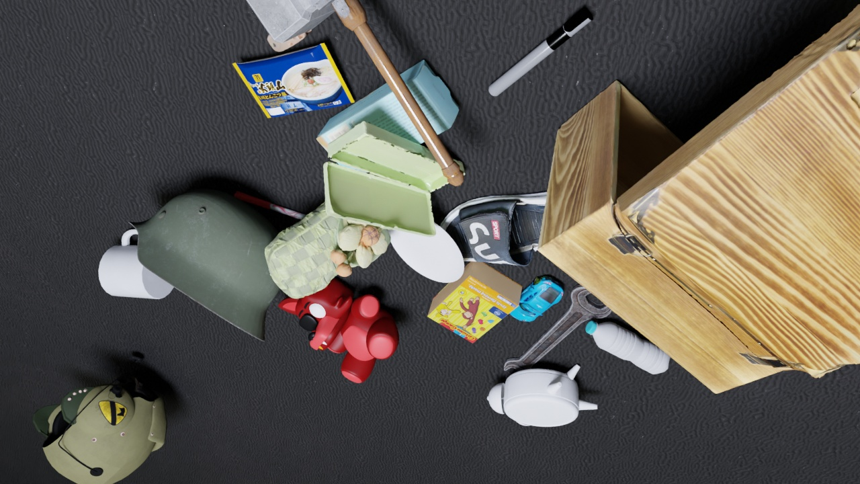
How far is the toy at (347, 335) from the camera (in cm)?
102.7
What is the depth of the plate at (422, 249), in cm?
90.5
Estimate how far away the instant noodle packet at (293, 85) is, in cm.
78.1
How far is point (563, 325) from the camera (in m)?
0.990
